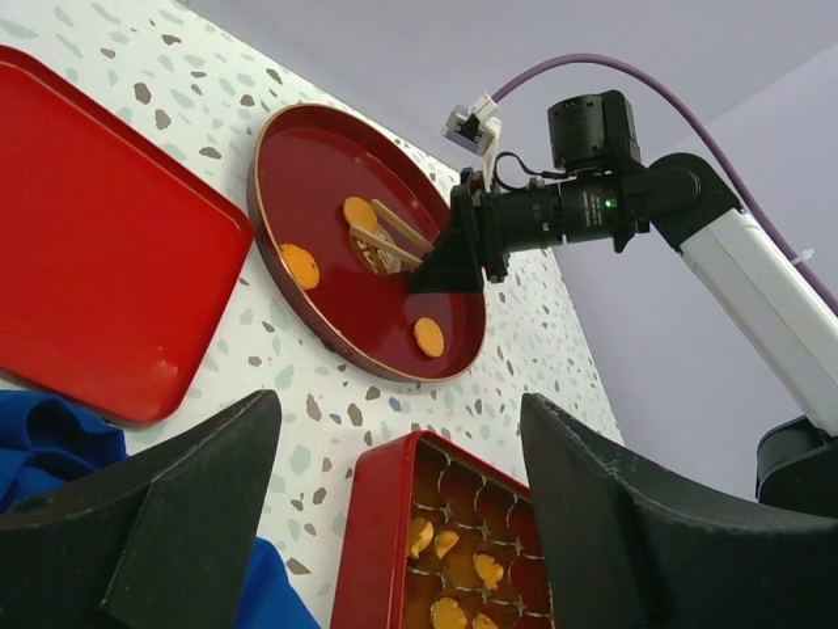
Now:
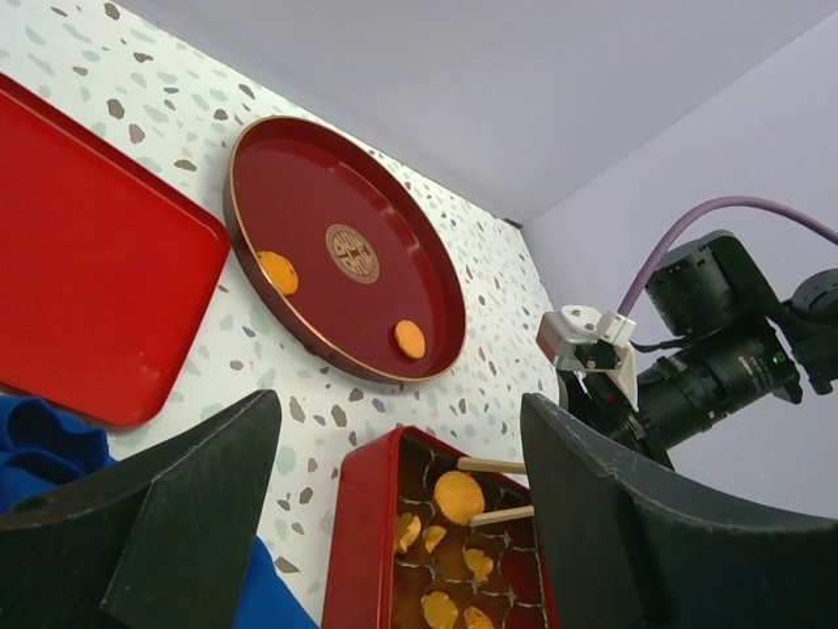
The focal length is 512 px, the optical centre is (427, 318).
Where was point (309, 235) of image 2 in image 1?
[332, 227]
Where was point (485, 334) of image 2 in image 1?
[504, 333]
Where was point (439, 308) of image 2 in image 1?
[459, 305]
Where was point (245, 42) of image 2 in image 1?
[274, 25]
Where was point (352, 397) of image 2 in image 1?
[369, 396]
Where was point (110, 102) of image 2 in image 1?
[137, 86]
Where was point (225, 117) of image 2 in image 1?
[252, 103]
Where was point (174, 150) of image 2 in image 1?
[200, 137]
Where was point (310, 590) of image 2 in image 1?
[320, 592]
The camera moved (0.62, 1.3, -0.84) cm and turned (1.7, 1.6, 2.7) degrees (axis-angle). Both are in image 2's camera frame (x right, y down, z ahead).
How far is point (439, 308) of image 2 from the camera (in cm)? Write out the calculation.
Match in image 1: (459, 305)
Lens distortion: small
Without the rotation = (459, 305) rotated by (-1.7, -1.6, -2.7) degrees = (444, 319)
Disparity in y = 319 - 308 = 11 px
Pixels from centre = 319 - 318 = 1 px
Depth = (focal length × move down - pixels from centre × move ahead) / disparity = (512 × 1.3 - 1 × (-0.84)) / 11 = (665.6 - (-0.84)) / 11 = 666.44 / 11 = 60.6 cm
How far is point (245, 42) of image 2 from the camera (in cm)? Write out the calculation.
Match in image 1: (274, 25)
Lens distortion: small
Without the rotation = (274, 25) rotated by (-1.7, -1.6, -2.7) degrees = (248, 50)
Disparity in y = 50 - 42 = 8 px, too small to triangulate
Depth ≈ 53.6 cm
